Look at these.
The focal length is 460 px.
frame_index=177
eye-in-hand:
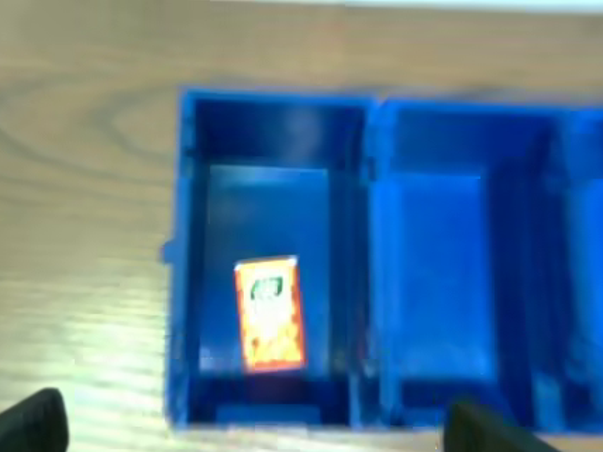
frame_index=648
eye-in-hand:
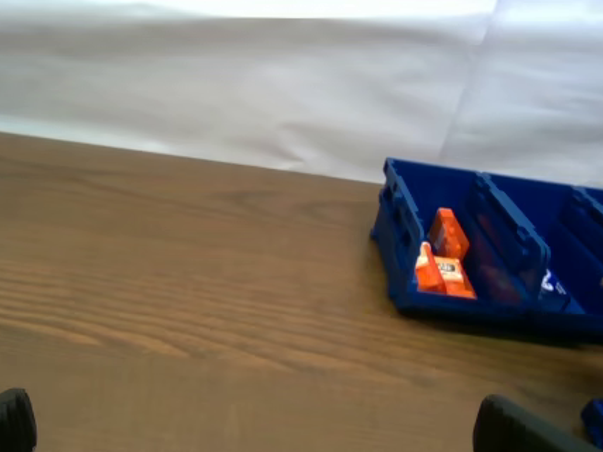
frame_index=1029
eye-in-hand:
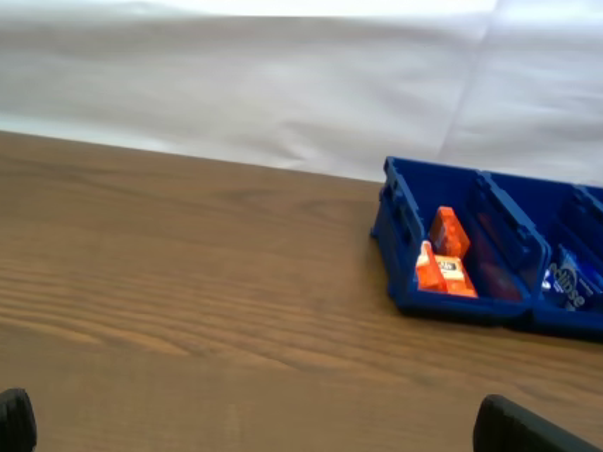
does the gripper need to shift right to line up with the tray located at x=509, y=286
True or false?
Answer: True.
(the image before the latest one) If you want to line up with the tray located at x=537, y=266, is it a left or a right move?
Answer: Should be right.
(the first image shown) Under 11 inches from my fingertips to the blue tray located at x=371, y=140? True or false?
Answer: True.
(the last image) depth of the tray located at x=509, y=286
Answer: Its depth is about 14.6 inches.
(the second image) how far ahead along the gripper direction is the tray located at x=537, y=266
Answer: Still 10.0 inches.
